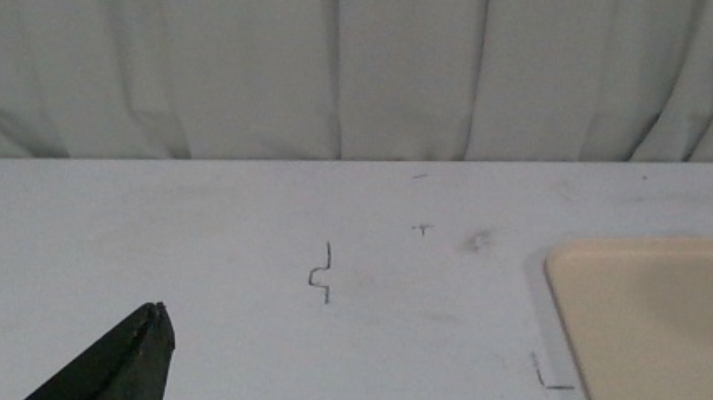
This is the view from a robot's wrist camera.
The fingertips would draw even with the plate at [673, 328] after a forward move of 10.3 inches.
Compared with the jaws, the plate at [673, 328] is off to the right.
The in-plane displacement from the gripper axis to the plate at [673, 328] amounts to 7.8 inches right and 9.9 inches down.
